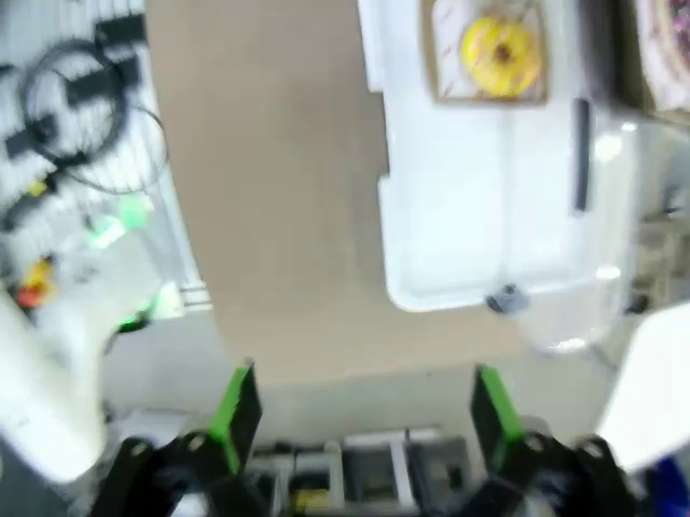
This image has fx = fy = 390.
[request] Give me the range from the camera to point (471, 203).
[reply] 45.6 centimeters
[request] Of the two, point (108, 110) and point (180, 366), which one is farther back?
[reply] point (180, 366)
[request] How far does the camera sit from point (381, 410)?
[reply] 182.1 centimeters
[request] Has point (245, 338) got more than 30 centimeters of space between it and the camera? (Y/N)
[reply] Y
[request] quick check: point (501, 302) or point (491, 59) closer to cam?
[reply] point (491, 59)
